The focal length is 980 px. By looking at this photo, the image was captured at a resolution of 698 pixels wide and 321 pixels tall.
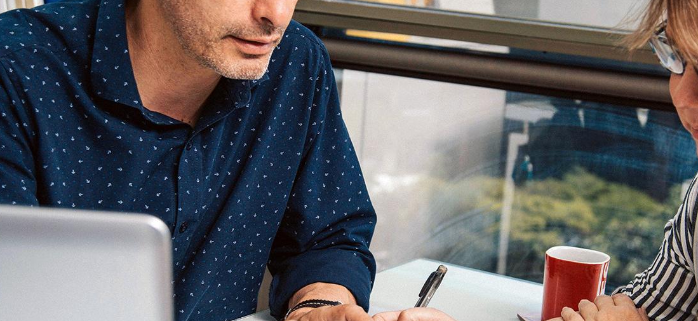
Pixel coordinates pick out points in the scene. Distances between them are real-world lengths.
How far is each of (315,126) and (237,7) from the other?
315mm

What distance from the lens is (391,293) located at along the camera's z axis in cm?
152

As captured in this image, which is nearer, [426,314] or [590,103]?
[426,314]

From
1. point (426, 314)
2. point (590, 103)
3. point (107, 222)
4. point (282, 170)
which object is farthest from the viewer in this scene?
point (590, 103)

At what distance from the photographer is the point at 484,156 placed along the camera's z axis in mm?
3224

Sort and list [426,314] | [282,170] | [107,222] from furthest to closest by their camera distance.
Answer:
1. [282,170]
2. [426,314]
3. [107,222]

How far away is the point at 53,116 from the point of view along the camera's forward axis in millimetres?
1325

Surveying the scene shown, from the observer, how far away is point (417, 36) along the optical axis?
2.65 meters

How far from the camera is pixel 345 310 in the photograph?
1.19 m

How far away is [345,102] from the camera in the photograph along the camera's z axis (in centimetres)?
310

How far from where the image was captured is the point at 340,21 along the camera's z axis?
8.91 feet

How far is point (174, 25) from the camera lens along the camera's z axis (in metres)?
1.39

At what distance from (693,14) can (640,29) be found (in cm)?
10

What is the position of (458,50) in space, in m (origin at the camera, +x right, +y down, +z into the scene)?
(0.29, -0.30, 2.63)

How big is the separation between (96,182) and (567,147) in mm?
1912

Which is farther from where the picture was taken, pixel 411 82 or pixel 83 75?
pixel 411 82

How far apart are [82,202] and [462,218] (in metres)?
2.09

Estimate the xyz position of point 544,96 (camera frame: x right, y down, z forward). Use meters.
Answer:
(0.59, -0.19, 2.92)

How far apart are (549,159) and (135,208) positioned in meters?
1.90

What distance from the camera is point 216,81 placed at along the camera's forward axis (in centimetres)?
145

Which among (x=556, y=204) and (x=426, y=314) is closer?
(x=426, y=314)

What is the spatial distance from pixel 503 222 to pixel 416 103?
486 mm

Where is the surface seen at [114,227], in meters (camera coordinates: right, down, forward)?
(-0.15, 0.04, 0.65)
